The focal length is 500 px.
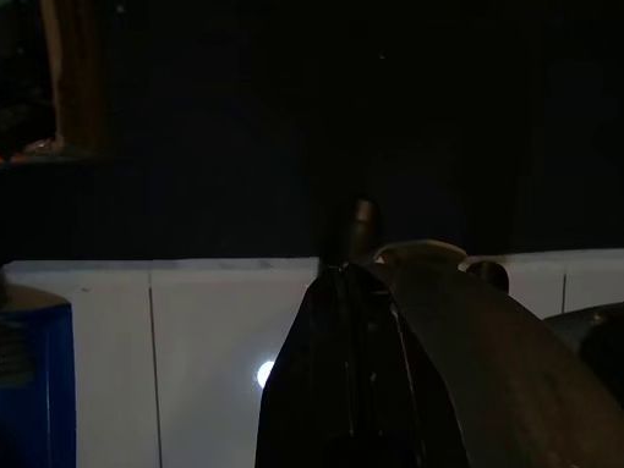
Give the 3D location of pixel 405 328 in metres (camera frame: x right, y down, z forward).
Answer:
(0.016, 0.016, 0.083)

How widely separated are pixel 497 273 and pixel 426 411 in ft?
2.080

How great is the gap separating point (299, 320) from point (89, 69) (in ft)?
1.721

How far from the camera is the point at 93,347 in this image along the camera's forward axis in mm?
635

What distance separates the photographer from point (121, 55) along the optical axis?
0.580 m

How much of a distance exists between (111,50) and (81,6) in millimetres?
72

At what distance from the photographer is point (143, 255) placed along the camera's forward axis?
2.077ft

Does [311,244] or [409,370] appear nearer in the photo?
[409,370]

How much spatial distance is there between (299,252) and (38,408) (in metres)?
0.374

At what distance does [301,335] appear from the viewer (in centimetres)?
8.4

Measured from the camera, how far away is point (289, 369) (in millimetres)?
77

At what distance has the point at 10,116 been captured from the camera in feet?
1.463

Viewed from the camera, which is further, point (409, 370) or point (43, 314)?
point (43, 314)

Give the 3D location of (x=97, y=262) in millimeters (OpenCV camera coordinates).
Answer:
(-269, 35, 625)

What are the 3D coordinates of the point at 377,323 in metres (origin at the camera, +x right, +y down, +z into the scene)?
(0.011, 0.015, 0.083)

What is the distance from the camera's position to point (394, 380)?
0.240ft

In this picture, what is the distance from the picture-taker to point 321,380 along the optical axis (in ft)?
0.241

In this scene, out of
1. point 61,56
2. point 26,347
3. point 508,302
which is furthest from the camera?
point 26,347

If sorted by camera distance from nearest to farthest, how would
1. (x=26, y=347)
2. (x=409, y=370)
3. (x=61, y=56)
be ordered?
(x=409, y=370) → (x=61, y=56) → (x=26, y=347)

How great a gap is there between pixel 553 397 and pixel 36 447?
2.261 ft

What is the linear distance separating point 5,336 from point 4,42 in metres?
0.328

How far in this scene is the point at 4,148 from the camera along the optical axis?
435 mm

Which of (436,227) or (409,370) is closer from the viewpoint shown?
(409,370)
